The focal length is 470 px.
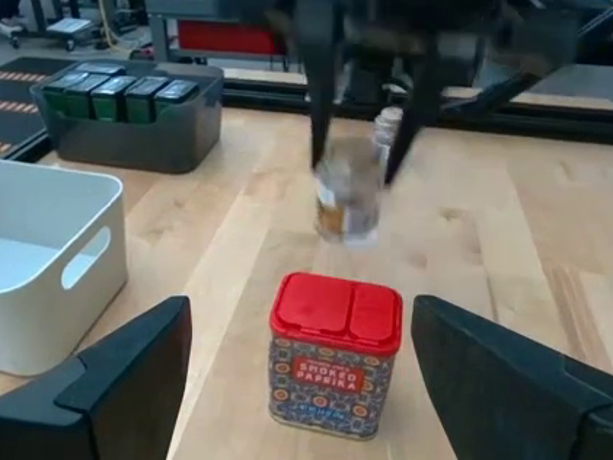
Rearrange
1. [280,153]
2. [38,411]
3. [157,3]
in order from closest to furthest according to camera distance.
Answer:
[38,411] → [280,153] → [157,3]

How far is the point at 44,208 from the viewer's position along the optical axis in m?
0.368

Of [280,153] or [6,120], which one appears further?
[6,120]

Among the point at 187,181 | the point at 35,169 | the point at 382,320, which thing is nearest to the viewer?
the point at 382,320

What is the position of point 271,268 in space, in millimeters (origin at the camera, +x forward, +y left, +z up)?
(393, 30, -32)

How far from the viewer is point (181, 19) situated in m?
2.309

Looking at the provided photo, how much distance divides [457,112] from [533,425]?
0.633 metres

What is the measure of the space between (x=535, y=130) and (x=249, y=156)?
37.2 centimetres

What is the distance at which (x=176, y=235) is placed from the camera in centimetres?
42.4

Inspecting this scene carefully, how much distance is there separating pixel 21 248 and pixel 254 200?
0.725 feet

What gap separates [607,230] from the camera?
46.9 centimetres

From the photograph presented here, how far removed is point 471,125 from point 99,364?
65.4 cm

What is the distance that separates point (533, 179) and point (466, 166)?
0.070 meters

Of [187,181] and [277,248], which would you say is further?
[187,181]

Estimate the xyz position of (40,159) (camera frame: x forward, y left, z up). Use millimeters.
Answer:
(529, 316, 84)

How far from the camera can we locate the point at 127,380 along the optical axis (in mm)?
66

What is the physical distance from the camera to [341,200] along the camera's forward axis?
0.922ft

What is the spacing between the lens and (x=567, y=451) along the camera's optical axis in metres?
0.064

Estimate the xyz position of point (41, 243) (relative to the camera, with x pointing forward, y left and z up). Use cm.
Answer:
(38.8, 23.2, -1.2)

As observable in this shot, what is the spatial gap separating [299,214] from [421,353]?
0.363 m

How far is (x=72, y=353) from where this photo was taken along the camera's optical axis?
30.3 cm

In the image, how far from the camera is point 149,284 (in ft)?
1.199

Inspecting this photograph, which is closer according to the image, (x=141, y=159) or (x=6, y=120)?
(x=141, y=159)
